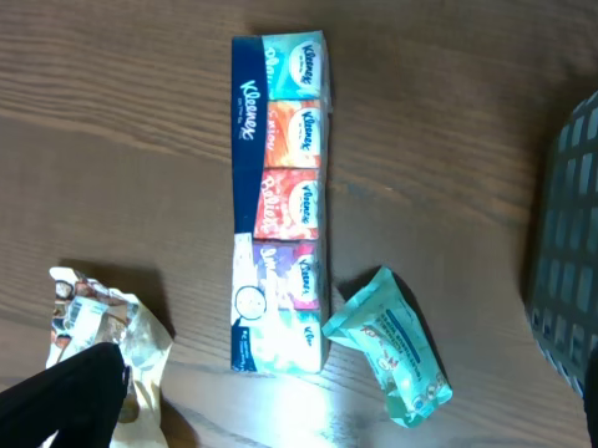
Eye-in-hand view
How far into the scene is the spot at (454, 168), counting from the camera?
About 35.6 cm
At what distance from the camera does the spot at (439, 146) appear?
About 35.7 cm
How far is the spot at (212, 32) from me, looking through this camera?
About 38.0 cm
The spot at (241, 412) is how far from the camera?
About 38.2 cm
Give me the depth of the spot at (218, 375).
About 38.4 cm
